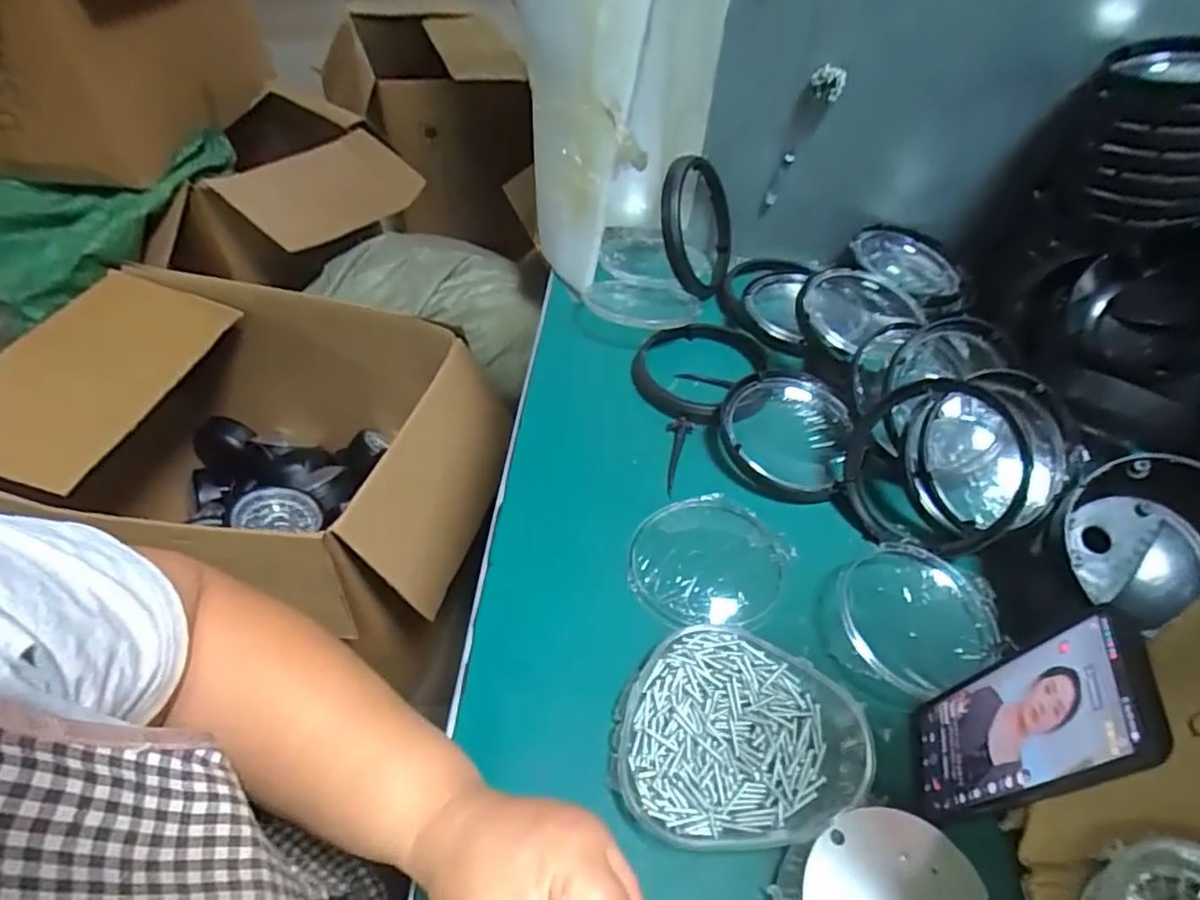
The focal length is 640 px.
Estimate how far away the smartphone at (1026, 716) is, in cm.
34.6
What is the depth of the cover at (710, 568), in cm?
49.9
